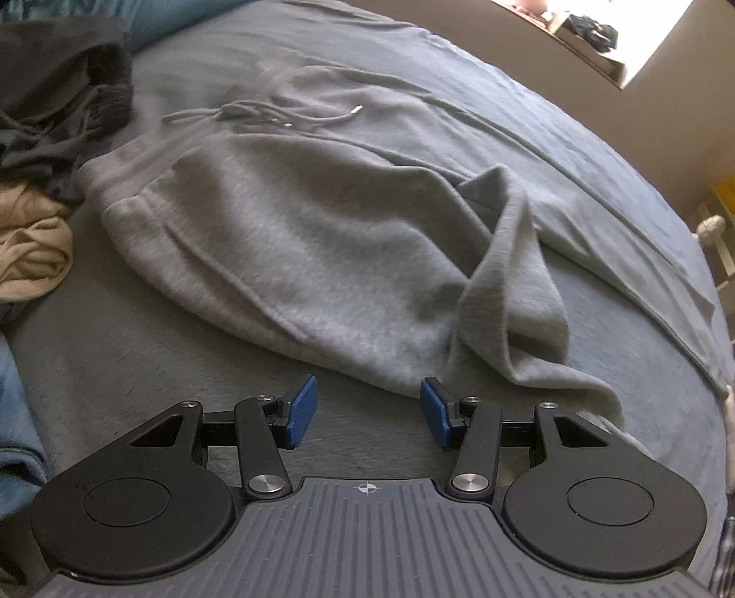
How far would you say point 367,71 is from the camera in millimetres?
373

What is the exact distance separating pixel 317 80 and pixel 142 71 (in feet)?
0.749

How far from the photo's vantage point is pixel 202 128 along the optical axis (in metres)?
0.240

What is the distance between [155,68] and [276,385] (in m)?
0.407

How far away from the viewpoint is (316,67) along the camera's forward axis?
0.337 metres

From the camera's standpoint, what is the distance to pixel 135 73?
278 millimetres

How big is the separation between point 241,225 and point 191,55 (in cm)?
33.2

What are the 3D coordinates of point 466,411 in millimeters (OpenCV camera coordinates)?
(31, 34, 102)

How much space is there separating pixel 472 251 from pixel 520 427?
186mm

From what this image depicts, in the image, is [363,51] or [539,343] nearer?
[539,343]

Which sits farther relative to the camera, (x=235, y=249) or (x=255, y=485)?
(x=235, y=249)

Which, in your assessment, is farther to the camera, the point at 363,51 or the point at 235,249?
the point at 363,51

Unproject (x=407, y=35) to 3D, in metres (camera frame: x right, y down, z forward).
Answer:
(0.080, -0.560, 0.566)

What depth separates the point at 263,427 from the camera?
0.276 ft

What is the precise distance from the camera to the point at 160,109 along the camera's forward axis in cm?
26.0

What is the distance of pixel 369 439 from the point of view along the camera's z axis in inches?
7.43

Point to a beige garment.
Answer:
(32,249)

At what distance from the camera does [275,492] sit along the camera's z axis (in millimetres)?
63

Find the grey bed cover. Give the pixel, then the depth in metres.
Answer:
(138, 359), 0.167 metres
